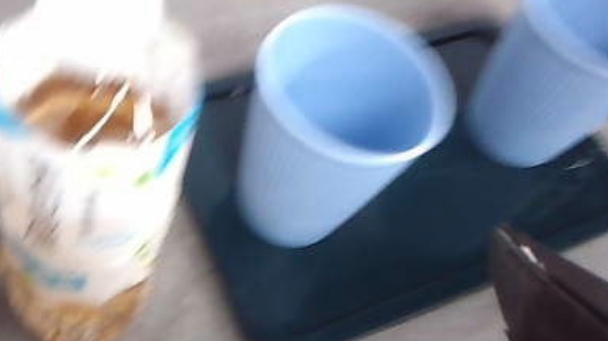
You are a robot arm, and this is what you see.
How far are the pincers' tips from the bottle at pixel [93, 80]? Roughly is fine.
about 8 cm
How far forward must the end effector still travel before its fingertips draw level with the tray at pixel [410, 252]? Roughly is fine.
about 22 cm
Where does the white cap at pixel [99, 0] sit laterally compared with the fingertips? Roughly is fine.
left 3 cm
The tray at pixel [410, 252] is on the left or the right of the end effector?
right
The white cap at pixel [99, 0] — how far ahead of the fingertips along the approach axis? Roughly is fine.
about 7 cm
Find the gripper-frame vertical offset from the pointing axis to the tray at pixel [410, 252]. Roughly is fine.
down 15 cm
